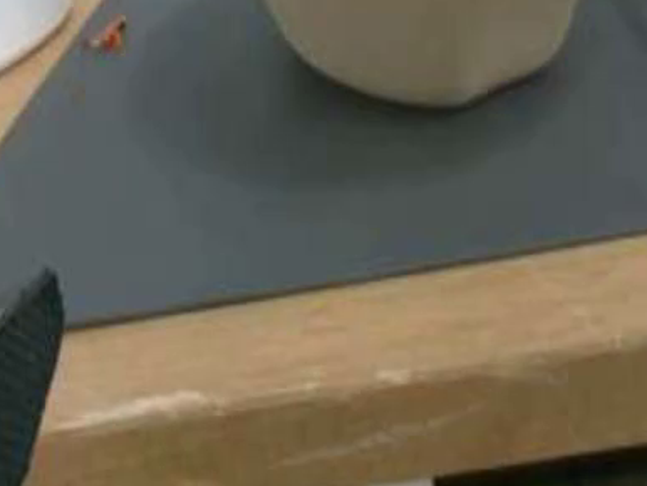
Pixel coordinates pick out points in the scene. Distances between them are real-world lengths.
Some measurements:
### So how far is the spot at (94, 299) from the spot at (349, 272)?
7.1 cm.

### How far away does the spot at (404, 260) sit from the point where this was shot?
21.0 cm.

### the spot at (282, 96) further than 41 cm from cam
No.

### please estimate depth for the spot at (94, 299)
22.5 cm.

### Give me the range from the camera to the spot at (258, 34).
36.1 cm.

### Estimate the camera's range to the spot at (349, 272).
21.1 cm.

